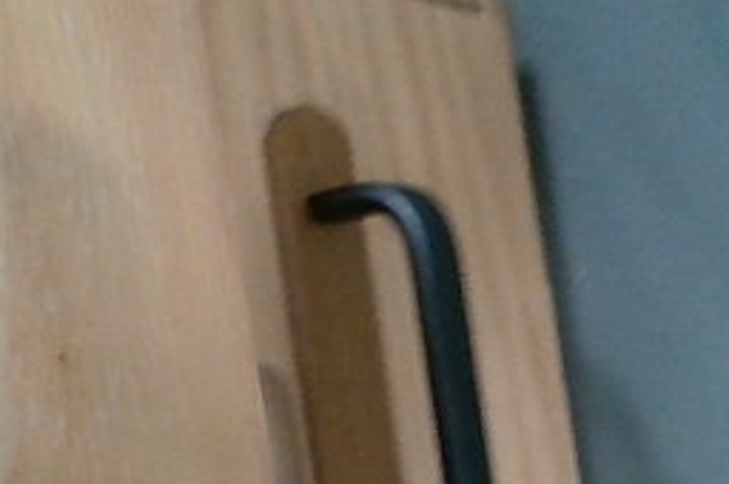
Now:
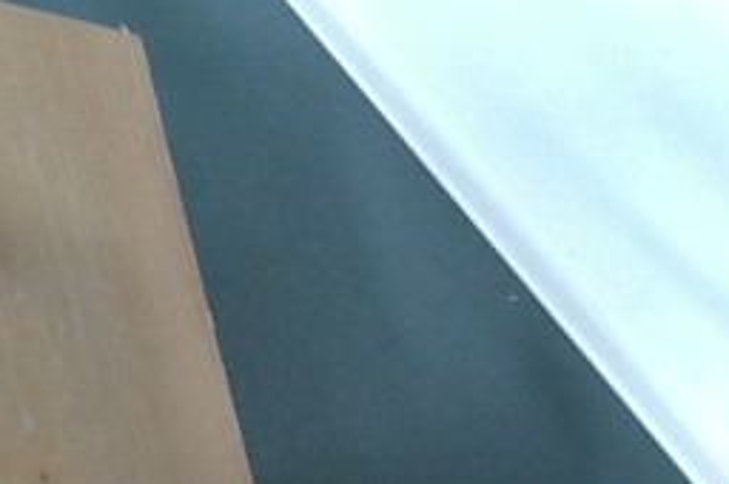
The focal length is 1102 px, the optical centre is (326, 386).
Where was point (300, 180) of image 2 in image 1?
out of view
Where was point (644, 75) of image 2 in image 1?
out of view
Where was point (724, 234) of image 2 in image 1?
out of view
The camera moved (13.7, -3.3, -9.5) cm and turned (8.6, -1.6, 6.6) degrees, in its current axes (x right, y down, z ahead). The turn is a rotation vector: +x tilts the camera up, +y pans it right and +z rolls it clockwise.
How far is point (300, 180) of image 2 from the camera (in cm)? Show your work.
Same point in image 1: out of view, so can't triangulate
Estimated depth ≈ 41.2 cm
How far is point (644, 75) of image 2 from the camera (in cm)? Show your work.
Same point in image 1: out of view, so can't triangulate
Estimated depth ≈ 32.6 cm
